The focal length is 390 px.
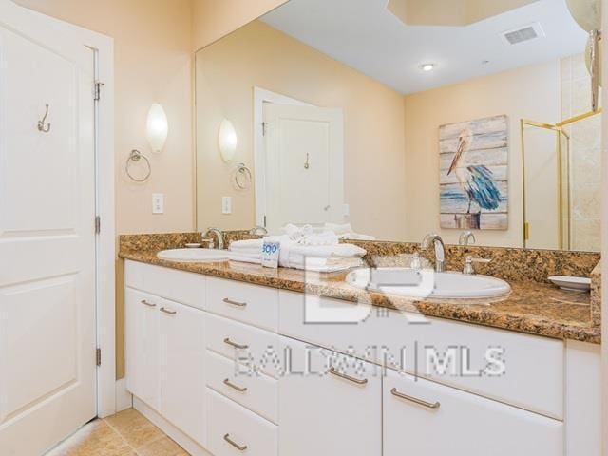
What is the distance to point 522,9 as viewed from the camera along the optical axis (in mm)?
1217

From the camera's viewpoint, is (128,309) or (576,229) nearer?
(576,229)

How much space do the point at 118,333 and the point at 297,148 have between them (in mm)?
1368

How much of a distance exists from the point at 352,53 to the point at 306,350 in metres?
1.30

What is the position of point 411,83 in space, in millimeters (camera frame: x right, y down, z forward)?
(423, -569, 1514)

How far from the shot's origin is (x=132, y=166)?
2121 mm

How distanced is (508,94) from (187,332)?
1.50 metres

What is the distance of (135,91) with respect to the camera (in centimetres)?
213

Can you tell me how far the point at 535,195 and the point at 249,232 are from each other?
1484mm

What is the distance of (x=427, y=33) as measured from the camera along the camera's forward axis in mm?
1457

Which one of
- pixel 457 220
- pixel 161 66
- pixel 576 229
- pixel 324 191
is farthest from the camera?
pixel 161 66

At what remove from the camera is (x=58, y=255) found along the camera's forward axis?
5.78 feet

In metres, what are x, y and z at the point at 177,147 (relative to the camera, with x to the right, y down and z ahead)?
(-0.77, -0.49, 2.35)

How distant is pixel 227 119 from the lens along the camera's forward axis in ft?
7.78

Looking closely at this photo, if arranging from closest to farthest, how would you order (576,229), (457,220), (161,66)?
(576,229) < (457,220) < (161,66)

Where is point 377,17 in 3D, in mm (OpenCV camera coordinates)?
(307, -878, 1608)

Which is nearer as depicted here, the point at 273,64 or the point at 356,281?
the point at 356,281

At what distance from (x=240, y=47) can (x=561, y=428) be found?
223 cm

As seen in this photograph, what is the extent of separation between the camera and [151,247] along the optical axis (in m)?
2.20

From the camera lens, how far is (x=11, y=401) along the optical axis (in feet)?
5.17

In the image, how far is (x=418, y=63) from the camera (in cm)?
149

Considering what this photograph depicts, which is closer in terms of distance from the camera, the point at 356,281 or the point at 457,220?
the point at 356,281

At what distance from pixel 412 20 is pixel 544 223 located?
2.94ft
